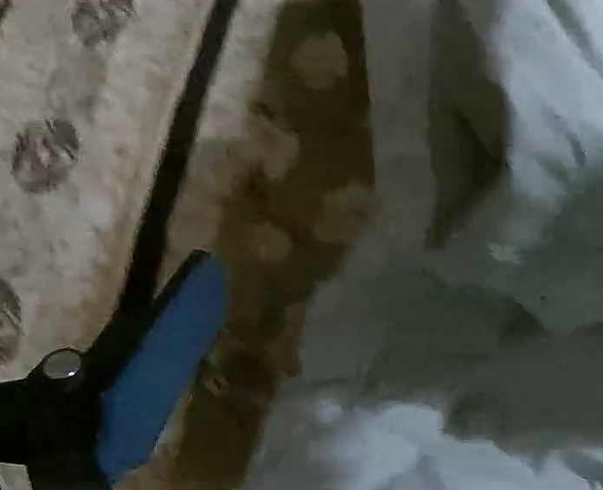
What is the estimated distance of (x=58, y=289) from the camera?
257 millimetres

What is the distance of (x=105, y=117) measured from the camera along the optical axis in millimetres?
285

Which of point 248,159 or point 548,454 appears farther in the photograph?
point 248,159

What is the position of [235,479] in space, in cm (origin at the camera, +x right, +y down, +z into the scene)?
(-3.3, 10.6, 22.4)

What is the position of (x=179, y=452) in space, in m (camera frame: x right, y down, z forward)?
(-0.059, 0.097, 0.230)

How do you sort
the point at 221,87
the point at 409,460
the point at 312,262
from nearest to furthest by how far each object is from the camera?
1. the point at 409,460
2. the point at 312,262
3. the point at 221,87

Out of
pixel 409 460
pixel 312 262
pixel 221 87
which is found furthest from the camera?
pixel 221 87

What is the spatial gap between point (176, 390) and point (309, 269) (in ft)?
0.522

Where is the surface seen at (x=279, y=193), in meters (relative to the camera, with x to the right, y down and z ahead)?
(-0.011, -0.025, 0.266)

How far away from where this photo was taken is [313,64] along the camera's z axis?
0.931ft

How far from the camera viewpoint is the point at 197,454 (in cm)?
22.9

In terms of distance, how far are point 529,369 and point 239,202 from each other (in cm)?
15.6

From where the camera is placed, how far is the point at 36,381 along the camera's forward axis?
3.14 inches

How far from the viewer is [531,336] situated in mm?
182

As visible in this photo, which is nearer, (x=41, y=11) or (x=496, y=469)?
(x=496, y=469)

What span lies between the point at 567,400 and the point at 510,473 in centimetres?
3.7

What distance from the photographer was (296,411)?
0.555ft

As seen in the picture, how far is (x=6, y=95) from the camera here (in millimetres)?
296

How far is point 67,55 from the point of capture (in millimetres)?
300

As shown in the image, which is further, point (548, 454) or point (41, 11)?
point (41, 11)

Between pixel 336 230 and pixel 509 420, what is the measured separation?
121 millimetres

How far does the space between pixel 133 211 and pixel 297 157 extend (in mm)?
90

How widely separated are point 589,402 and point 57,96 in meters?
0.314
